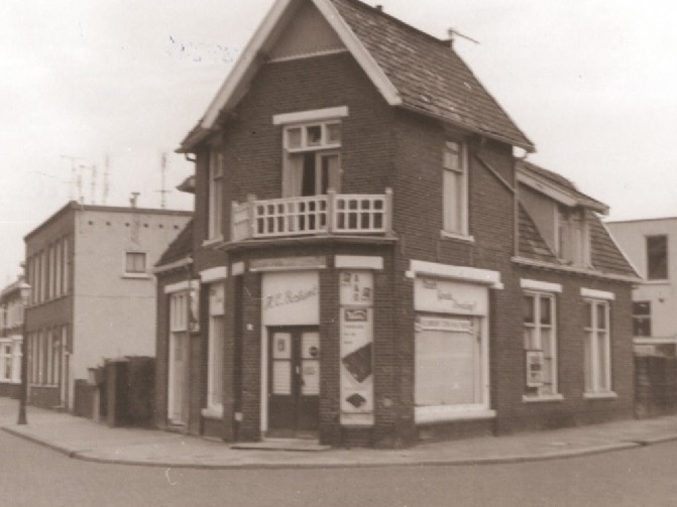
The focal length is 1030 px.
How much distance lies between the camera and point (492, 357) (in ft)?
73.6

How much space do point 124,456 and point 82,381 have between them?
13.9 metres

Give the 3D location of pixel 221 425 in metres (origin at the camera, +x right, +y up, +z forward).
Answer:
(-2.52, -3.71, 22.14)

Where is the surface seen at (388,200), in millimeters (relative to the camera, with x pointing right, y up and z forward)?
(956, 1013, 19499)

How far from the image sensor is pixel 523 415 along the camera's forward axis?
2331cm

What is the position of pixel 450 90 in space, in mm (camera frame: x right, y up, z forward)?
(2434, 3553, 22372)

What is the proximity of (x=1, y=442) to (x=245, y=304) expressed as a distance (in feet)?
24.5

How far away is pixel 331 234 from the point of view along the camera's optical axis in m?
19.4

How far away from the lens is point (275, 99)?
2109 centimetres

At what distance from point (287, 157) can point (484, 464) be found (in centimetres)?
743

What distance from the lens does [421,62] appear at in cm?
2225

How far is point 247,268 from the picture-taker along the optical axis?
20.7 metres

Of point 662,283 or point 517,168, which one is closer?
point 517,168

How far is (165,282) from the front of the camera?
87.9 ft

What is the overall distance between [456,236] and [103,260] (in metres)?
18.8

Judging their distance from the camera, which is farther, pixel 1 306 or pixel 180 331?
pixel 1 306

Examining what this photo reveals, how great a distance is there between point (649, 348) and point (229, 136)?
1630cm

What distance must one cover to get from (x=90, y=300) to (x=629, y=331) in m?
18.8

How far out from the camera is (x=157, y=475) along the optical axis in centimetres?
1636

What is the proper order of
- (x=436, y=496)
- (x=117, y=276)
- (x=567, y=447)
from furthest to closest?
1. (x=117, y=276)
2. (x=567, y=447)
3. (x=436, y=496)

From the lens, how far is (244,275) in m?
20.8

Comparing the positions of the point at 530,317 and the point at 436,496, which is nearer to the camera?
the point at 436,496

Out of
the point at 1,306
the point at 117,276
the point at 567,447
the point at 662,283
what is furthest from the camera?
the point at 1,306
